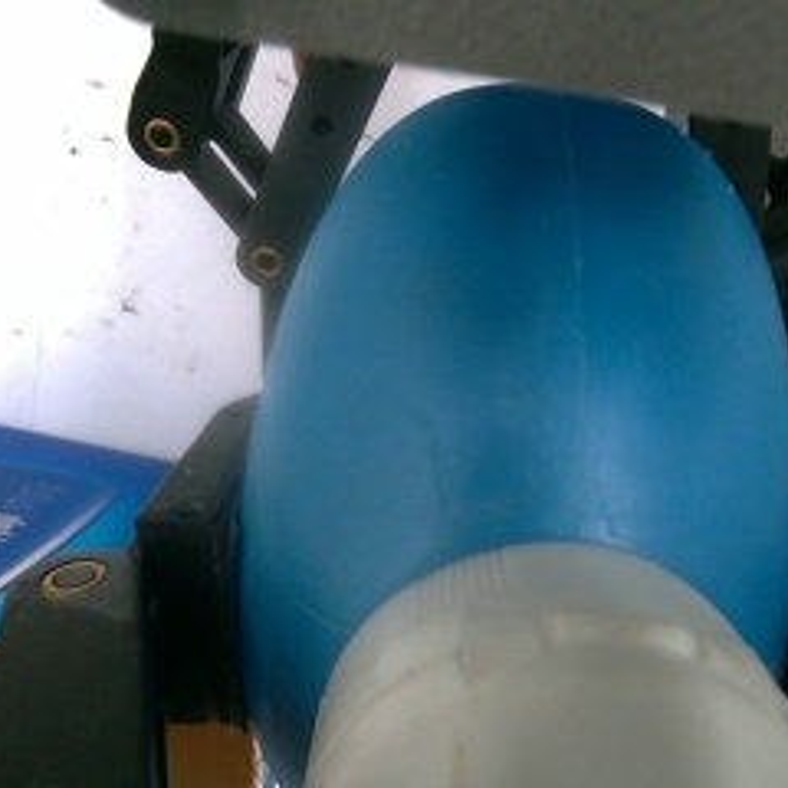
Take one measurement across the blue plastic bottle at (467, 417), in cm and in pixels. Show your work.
Actual span ≈ 5.7 cm
Opposite edges: (250, 470), (783, 341)
Apparent span = √((783 − 250)² + (470 − 341)²) = 548 px
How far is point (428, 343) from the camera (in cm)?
6.9
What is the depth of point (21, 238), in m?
0.344
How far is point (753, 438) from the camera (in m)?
0.070
